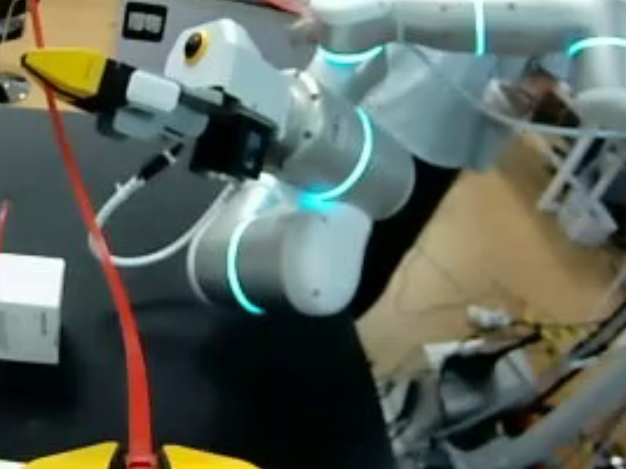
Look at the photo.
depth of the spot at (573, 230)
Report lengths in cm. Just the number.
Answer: 320.2
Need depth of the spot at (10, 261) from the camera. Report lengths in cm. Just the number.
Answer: 41.6
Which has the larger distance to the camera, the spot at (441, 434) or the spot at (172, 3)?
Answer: spot at (172, 3)
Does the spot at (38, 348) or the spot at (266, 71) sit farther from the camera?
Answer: spot at (38, 348)
